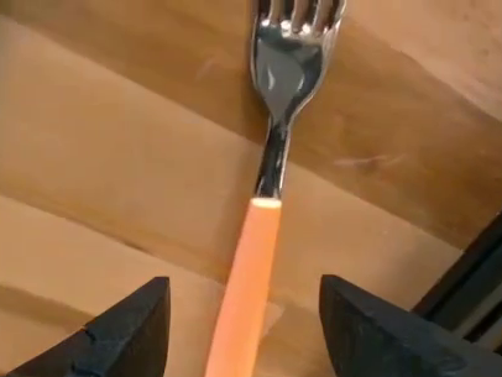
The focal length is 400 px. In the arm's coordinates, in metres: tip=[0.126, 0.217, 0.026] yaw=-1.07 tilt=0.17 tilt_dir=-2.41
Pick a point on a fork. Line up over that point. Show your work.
Fork: pixel (260, 210)
Where the gripper would land: (235, 214)
Offset right in the picture: about 0.008 m
Offset up in the picture: about 0.002 m
Picture right, in the arm's axes = (cos(yaw), sin(yaw)) = (cos(-1.07), sin(-1.07)) = (0.480, -0.877)
Picture up, in the arm's axes = (-sin(yaw), cos(yaw)) = (0.877, 0.480)
Move = offset right * picture right + offset up * picture up = 0.008 * (0.480, -0.877) + 0.002 * (0.877, 0.480) = (0.006, -0.006) m
New position = tip + move = (0.126, 0.217) + (0.006, -0.006) = (0.132, 0.211) m
Distance to move = sqrt(0.006^2 + (-0.006)^2) = 0.008 m
Lined up before moving (within 0.02 m)? 0.008 < 0.02, so yes
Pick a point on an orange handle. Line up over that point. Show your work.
Orange handle: pixel (244, 310)
Where the gripper would land: (235, 214)
Offset right in the picture: about 0.003 m
Offset up in the picture: about -0.042 m
Picture right, in the arm's axes = (cos(yaw), sin(yaw)) = (cos(-1.07), sin(-1.07)) = (0.480, -0.877)
Picture up, in the arm's axes = (-sin(yaw), cos(yaw)) = (0.877, 0.480)
Move = offset right * picture right + offset up * picture up = 0.003 * (0.480, -0.877) + (-0.042) * (0.877, 0.480) = (-0.035, -0.023) m
New position = tip + move = (0.126, 0.217) + (-0.035, -0.023) = (0.091, 0.194) m
Distance to move = sqrt((-0.035)^2 + (-0.023)^2) = 0.042 m
Lined up before moving (within 0.02 m)? 0.042 >= 0.02, so no
